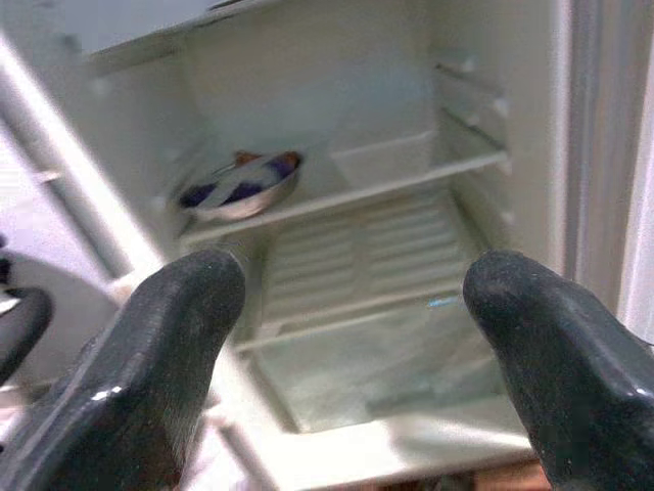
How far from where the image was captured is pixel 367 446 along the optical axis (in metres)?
0.653

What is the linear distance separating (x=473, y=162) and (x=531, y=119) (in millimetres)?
84

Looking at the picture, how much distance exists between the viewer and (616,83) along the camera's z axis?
277mm

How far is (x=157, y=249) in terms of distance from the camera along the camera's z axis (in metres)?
0.458

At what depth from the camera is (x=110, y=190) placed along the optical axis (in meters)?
0.404

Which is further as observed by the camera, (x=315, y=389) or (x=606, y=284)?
(x=315, y=389)

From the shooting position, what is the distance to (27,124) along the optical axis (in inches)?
13.34

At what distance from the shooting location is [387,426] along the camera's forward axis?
2.197ft

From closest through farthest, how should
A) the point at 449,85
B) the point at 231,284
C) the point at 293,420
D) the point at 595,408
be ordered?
the point at 595,408 < the point at 231,284 < the point at 449,85 < the point at 293,420

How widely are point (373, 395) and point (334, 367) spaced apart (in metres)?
0.094

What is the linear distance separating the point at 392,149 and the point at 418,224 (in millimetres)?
250

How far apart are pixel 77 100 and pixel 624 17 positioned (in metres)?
0.438

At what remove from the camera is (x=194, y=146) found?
60.4cm

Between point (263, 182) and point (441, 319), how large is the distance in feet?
0.976

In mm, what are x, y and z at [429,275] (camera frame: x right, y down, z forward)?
(134, 41, 555)

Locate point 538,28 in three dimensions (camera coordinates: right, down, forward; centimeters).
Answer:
(16.1, -16.7, 31.7)

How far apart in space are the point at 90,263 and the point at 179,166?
0.624 ft

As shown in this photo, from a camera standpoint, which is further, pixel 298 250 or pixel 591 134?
pixel 298 250

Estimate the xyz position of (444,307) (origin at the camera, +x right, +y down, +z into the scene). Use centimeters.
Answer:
(15.0, 8.2, 54.3)

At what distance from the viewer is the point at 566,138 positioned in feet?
1.066

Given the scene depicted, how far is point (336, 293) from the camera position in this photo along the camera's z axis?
1.919 feet

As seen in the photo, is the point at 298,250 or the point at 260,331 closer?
the point at 260,331

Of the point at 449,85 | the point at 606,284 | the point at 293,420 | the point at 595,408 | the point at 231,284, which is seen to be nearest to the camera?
the point at 595,408
